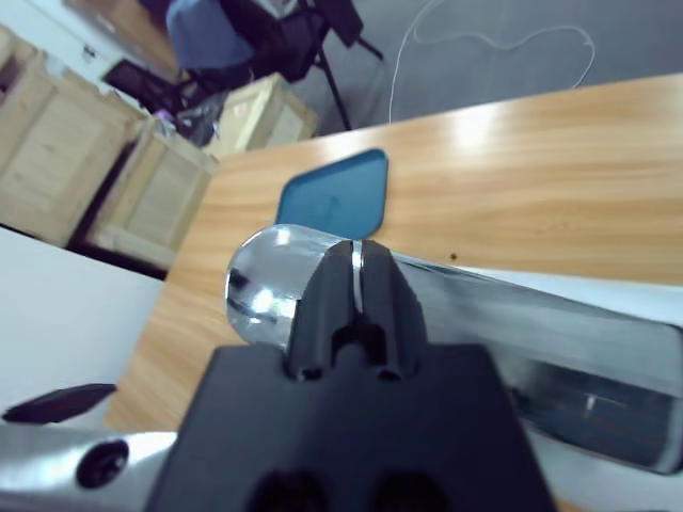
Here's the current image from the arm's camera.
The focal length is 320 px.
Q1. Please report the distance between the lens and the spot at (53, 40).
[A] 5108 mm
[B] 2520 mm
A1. B

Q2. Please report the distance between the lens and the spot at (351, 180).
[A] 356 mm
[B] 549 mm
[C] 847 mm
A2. B

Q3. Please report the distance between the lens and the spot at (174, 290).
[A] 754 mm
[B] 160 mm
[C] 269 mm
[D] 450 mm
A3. A

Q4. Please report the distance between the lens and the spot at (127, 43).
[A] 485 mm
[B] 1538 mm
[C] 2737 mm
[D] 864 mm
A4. C

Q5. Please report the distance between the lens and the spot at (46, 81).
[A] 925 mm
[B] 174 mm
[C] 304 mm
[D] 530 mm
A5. A

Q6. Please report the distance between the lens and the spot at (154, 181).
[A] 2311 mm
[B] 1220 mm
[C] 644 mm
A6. B

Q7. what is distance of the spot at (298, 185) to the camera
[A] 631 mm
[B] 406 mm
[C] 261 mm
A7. A

